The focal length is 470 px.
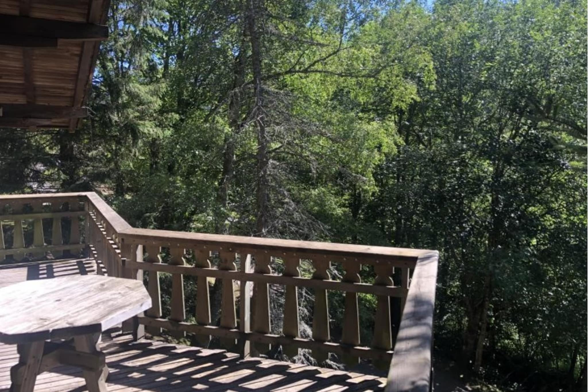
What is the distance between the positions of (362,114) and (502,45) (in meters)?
4.38

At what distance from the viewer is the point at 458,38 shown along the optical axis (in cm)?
1377

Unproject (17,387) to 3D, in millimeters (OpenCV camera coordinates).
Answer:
(-1348, 937, 2316)

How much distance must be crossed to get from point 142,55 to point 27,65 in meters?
8.50

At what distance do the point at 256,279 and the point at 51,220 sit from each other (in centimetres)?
944

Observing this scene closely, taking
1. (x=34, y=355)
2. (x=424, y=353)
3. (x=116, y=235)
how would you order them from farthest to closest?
(x=116, y=235) > (x=34, y=355) > (x=424, y=353)

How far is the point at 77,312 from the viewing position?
2195mm

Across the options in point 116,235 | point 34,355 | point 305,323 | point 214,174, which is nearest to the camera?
point 34,355

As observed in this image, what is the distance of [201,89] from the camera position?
431 inches

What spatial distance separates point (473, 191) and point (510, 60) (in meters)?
3.63

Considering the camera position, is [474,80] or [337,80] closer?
[337,80]

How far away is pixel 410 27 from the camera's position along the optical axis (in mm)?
11094

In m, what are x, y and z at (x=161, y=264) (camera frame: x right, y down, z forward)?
(-0.93, 0.48, 3.33)

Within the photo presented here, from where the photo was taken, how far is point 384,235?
13672 mm

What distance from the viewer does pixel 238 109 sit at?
9.68 m

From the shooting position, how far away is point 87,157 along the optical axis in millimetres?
11930

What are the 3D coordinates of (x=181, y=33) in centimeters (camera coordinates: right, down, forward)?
(-344, -498, 1453)

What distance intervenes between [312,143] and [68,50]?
265 inches

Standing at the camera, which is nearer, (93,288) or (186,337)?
(93,288)

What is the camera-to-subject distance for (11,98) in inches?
179

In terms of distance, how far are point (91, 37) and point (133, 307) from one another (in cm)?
208

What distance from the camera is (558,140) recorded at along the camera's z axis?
3.57 m

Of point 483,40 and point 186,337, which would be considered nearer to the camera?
point 186,337
